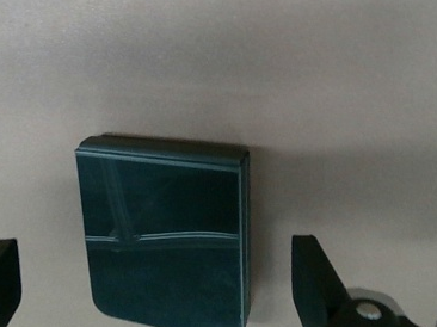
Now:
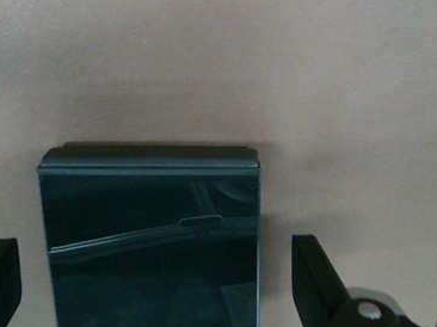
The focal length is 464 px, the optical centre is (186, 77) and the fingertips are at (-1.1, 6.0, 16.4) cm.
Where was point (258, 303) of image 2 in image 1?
[242, 284]
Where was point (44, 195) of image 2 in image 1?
[80, 173]
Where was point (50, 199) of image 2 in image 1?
[85, 177]
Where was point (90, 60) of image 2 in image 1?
[122, 68]
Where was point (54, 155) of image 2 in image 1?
[88, 142]
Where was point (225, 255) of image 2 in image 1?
[213, 238]
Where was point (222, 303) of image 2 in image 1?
[213, 279]
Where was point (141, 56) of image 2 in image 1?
[160, 67]
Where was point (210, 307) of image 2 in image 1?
[203, 280]
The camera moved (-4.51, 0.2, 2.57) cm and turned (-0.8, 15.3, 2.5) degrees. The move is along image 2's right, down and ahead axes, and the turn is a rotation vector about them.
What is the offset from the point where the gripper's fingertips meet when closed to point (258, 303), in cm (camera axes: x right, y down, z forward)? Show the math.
In image 1: (242, 284)
Lens distortion: small
With the camera's turn undone = (242, 284) rotated by (0.8, -15.3, -2.5) degrees = (126, 277)
Disparity in x = 126 − 258 = -132 px
Pixels from centre = 126 − 186 = -60 px
Depth = (focal length × move right − pixels from centre × move ahead) / disparity = (464 × (-4.51) − (-60) × 2.57) / (-132) = (-2092.64 − (-154.2)) / (-132) = -1938.44 / (-132) = 14.7 cm
Right of the camera = (x − centre x) × depth / focal length = (258 − 186) × 14.7 / 464 = 2.3 cm
Down from the camera = (y − centre y) × depth / focal length = (303 − 77) × 14.7 / 464 = 7.2 cm
From the fingertips = (right, down, depth) − fingertips = (2.3, 7.2, 14.7) − (-1.1, 6.0, 16.4) = (3.4, 1.2, -1.7) cm
Would the fingertips close on that exact spot? maybe
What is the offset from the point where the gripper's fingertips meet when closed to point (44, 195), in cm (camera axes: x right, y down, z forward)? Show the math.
In image 1: (80, 173)
Lens distortion: small
With the camera's turn undone = (80, 173) rotated by (0.8, -15.3, -2.5) degrees = (-57, 184)
Disparity in x = -57 − 44 = -101 px
Pixels from centre = -57 − 186 = -243 px
Depth = (focal length × move right − pixels from centre × move ahead) / disparity = (464 × (-4.51) − (-243) × 2.57) / (-101) = (-2092.64 − (-624.51)) / (-101) = -1468.13 / (-101) = 14.5 cm
Right of the camera = (x − centre x) × depth / focal length = (44 − 186) × 14.5 / 464 = -4.4 cm
Down from the camera = (y − centre y) × depth / focal length = (195 − 77) × 14.5 / 464 = 3.7 cm
From the fingertips = (right, down, depth) − fingertips = (-4.4, 3.7, 14.5) − (-1.1, 6.0, 16.4) = (-3.3, -2.3, -1.9) cm
Would the fingertips close on that exact spot? no
